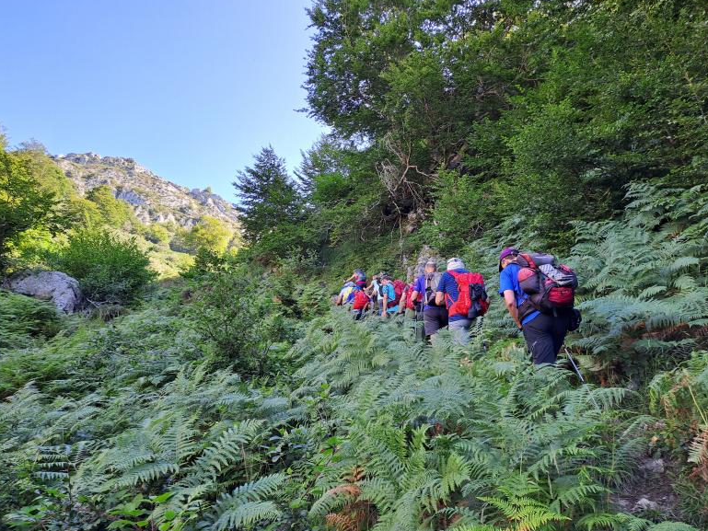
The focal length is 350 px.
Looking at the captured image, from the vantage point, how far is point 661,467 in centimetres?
248

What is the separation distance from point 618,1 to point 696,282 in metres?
6.98

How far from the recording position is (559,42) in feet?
37.6

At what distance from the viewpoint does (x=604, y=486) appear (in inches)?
82.4

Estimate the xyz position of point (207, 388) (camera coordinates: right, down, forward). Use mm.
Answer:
(-1874, 1580, 4397)

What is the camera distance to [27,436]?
3669mm

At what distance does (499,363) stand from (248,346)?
13.9ft

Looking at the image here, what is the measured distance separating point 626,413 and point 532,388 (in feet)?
3.05

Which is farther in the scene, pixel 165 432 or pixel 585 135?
pixel 585 135

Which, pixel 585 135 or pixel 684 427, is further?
pixel 585 135

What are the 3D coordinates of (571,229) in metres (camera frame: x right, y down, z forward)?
(4.60, -0.76, 7.39)

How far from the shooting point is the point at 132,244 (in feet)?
65.8

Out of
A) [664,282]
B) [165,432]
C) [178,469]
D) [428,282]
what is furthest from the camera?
[428,282]

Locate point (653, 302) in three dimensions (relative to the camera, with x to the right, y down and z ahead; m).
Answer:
(3.44, 0.42, 4.00)

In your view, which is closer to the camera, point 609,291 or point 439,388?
point 439,388

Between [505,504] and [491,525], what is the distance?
0.43 feet

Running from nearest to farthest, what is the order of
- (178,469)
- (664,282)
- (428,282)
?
(178,469)
(664,282)
(428,282)

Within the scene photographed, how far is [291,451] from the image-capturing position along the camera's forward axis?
3.30 meters

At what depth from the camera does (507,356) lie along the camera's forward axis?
166 inches

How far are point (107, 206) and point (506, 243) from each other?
2848 inches

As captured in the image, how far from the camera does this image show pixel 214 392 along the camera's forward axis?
4072 mm

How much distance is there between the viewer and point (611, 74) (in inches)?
274

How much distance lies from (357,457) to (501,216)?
8522 millimetres
